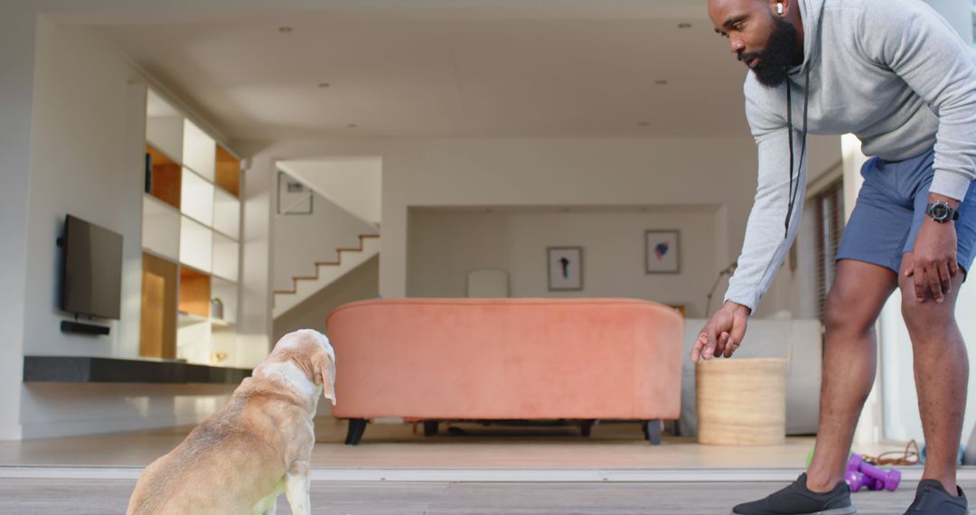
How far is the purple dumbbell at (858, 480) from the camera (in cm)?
252.7
